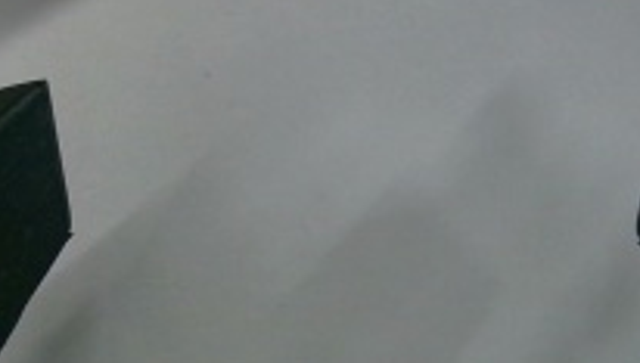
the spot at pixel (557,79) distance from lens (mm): 139
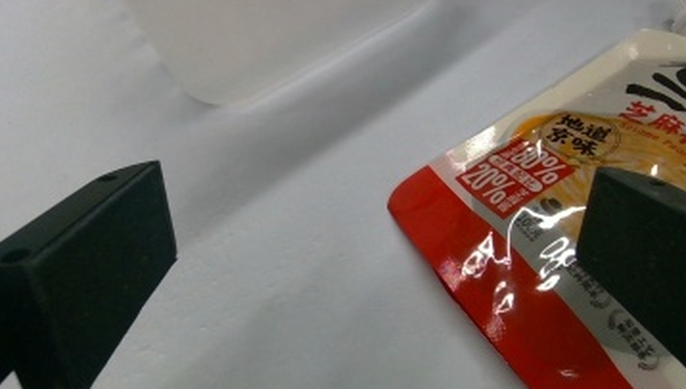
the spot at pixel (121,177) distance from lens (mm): 81
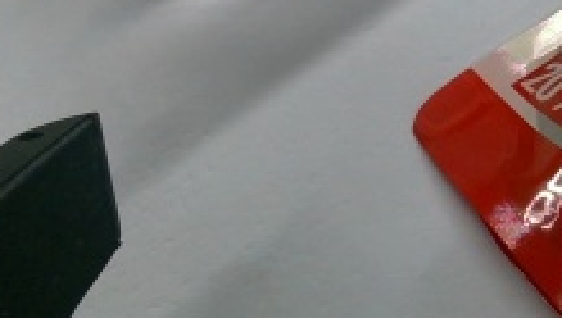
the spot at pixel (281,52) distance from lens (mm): 152
